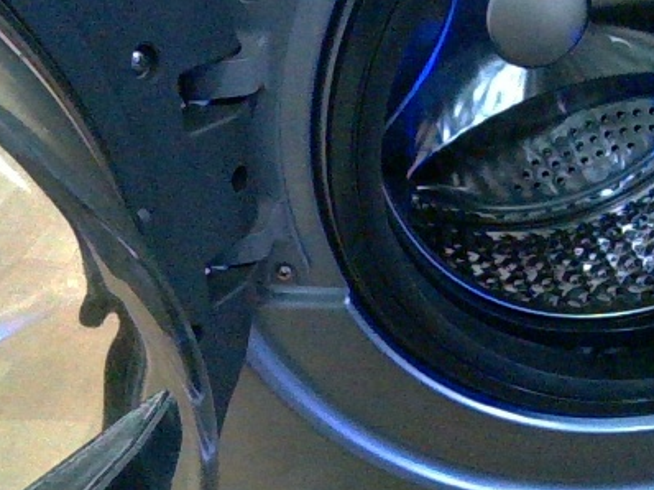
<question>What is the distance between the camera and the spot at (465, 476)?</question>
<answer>17.4 inches, roughly.</answer>
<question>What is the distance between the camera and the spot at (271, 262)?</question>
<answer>14.9 inches, roughly.</answer>
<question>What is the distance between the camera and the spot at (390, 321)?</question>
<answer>15.8 inches, roughly.</answer>
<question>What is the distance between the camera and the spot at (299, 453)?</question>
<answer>17.5 inches, roughly.</answer>
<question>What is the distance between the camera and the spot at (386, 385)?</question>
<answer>16.4 inches, roughly.</answer>
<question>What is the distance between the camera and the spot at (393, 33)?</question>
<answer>12.1 inches, roughly.</answer>
